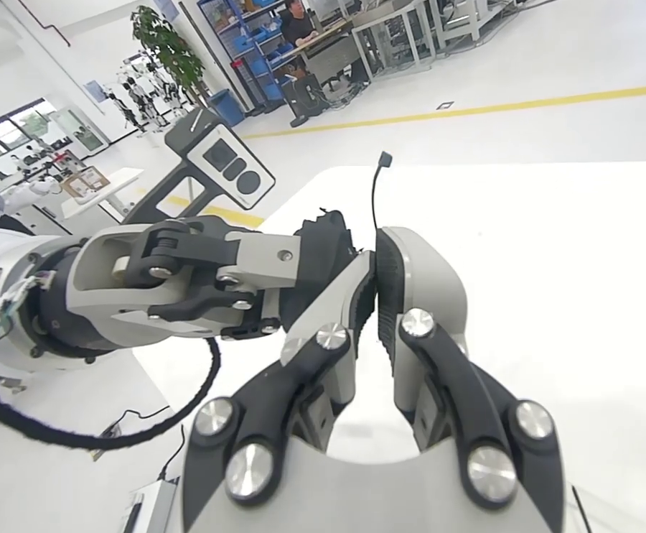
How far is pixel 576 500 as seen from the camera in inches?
8.32

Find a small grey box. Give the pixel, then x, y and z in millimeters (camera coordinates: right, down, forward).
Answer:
(138, 523), at (-566, 815, 1202)

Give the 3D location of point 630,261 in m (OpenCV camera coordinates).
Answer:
(0.325, -0.005, 0.287)

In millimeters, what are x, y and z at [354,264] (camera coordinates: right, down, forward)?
(13, -1, 120)

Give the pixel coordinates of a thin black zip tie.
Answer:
(385, 160)

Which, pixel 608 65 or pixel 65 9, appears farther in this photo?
pixel 65 9

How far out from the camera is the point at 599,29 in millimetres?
2059

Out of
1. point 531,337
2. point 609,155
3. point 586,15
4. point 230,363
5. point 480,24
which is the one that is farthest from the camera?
point 480,24

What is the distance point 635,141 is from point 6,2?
26.234ft

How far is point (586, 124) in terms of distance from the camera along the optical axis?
146.9cm

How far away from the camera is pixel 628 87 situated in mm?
1496

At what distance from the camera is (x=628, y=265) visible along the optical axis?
0.938ft

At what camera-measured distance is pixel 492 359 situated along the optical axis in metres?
0.305

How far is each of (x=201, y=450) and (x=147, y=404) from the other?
1906 mm

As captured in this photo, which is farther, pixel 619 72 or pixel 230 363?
pixel 619 72

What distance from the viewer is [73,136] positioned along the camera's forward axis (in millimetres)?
5886

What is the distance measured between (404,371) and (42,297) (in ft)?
0.609

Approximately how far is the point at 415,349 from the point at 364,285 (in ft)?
0.107

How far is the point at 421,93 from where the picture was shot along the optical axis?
9.399 ft
